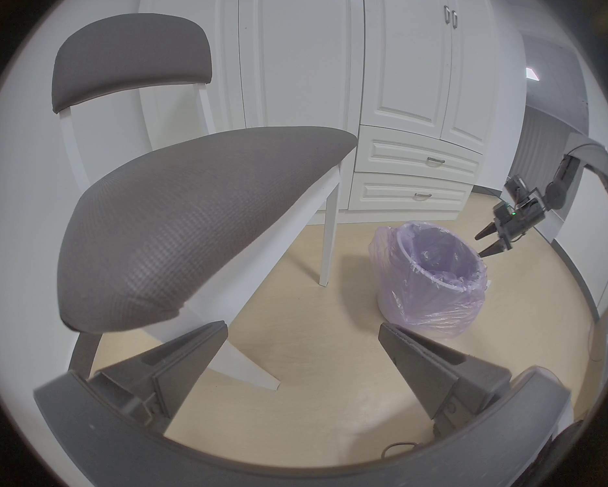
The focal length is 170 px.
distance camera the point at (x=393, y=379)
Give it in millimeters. 317 mm from the camera.
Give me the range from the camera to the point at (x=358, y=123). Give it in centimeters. It's about 50.6 cm away.
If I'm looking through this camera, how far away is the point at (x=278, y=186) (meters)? Maybe 0.082 m.
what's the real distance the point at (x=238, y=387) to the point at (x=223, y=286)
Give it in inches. roughly 15.7 in
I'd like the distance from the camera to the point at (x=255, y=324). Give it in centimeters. Somewhere near 43.9 cm.
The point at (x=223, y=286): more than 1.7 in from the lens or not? yes
